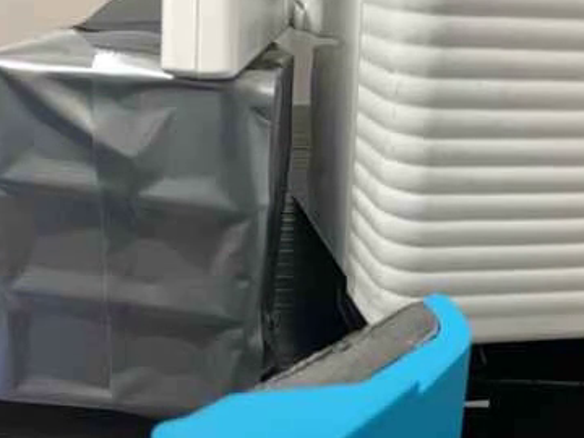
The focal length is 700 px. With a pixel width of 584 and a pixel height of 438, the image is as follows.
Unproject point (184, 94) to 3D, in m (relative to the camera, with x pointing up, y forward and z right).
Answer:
(0.034, 0.197, -0.029)

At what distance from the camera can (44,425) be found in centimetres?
27.0

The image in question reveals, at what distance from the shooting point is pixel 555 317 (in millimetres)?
200

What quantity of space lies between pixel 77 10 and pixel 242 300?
66.8cm

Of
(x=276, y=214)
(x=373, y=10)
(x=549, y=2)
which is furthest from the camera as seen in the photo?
(x=276, y=214)

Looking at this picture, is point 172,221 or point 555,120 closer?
point 555,120

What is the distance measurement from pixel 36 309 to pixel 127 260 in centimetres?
3.4

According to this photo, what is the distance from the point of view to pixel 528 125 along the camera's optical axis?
18.1 cm

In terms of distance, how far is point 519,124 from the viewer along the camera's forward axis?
0.18m

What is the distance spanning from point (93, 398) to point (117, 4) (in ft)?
0.44

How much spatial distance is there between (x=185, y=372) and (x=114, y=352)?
23mm

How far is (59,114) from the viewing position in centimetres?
20.3

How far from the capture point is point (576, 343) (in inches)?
11.06

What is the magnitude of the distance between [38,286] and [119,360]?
0.112 ft

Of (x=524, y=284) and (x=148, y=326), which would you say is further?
(x=148, y=326)

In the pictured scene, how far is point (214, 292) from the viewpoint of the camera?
219 millimetres

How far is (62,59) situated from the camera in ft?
0.67

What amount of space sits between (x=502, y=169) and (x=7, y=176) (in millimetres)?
139

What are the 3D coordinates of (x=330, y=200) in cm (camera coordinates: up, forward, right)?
(0.7, 25.1, 1.4)

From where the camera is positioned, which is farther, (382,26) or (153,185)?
(153,185)

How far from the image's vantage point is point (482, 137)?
0.18 meters

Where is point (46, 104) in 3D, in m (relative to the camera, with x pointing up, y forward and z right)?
(0.031, 0.202, -0.067)

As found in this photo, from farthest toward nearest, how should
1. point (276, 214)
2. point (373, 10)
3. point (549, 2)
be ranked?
point (276, 214)
point (373, 10)
point (549, 2)
